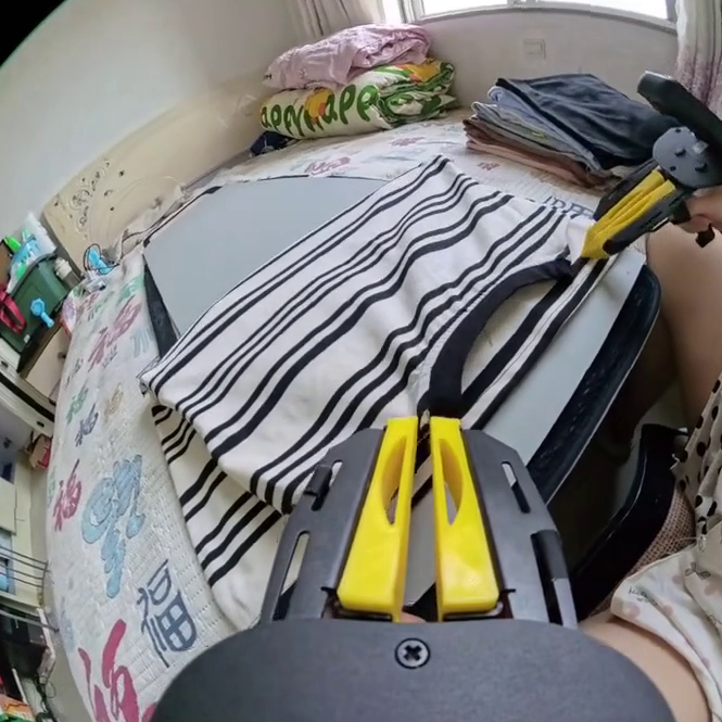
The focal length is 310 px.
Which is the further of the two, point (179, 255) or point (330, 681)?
point (179, 255)

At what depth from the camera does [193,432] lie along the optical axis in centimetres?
37.0

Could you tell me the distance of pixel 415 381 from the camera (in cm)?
29.4

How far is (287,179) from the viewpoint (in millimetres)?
993

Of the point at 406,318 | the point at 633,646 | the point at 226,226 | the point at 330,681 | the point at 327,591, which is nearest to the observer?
the point at 330,681

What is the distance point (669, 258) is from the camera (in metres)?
0.316

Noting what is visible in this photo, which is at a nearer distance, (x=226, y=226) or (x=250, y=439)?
(x=250, y=439)

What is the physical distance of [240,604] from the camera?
209 millimetres

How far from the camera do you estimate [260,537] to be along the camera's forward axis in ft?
0.807

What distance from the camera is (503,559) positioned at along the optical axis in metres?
0.056

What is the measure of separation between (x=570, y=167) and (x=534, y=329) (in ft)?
1.883

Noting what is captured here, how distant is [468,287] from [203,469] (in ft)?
1.263

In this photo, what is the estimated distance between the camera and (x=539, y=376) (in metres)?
0.259

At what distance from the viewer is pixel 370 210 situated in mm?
561

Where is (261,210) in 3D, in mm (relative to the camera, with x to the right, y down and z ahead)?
(-298, -438, 826)

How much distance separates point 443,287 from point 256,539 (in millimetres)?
347

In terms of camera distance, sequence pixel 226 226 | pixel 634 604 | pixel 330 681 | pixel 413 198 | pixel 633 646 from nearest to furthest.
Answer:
pixel 330 681 → pixel 633 646 → pixel 634 604 → pixel 413 198 → pixel 226 226

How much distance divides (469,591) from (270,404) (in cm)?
30.4

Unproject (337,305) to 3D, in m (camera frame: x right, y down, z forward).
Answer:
(-0.032, -0.073, 0.404)

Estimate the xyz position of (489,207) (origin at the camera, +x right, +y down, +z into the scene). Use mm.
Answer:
(208, -275, 471)

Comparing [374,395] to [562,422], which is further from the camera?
[374,395]

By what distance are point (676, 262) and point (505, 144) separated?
59.9 cm

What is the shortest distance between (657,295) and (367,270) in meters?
0.412
